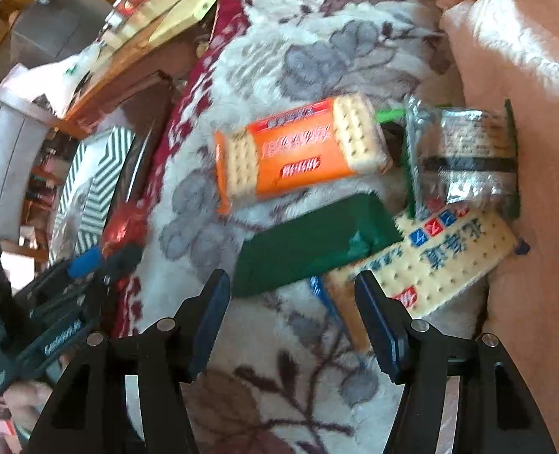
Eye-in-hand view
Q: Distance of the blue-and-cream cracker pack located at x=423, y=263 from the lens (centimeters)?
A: I'd estimate 11.3 cm.
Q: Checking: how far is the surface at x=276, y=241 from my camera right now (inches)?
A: Somewhere near 6.1 in.
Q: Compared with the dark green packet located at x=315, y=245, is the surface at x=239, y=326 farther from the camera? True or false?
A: true
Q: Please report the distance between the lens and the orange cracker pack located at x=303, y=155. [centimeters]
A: About 15.4 cm from the camera.
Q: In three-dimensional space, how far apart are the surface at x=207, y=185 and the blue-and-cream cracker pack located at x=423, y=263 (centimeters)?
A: It's about 17.5 cm.
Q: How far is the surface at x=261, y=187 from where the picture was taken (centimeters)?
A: The surface at x=261, y=187 sits about 16.3 cm away.
